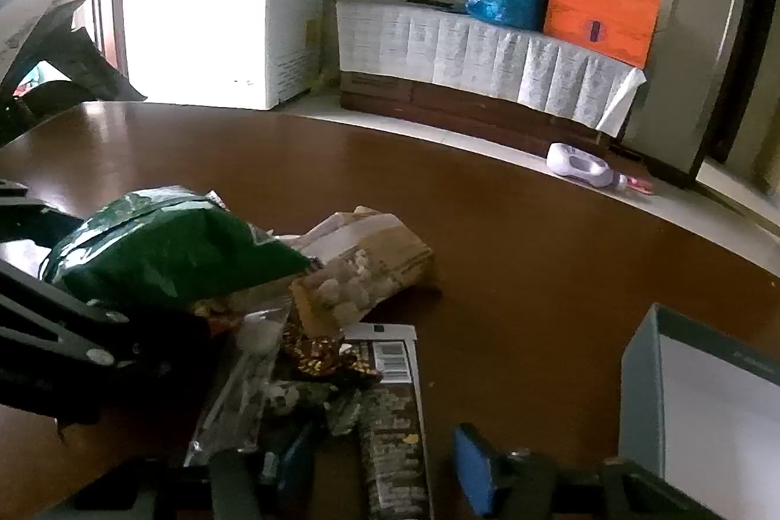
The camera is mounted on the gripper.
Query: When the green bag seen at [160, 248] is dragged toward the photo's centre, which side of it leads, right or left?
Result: right
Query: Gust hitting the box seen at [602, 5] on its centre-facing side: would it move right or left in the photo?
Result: right
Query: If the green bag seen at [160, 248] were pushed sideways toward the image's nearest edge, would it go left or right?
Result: left
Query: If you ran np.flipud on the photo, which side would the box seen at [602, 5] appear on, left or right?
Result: right
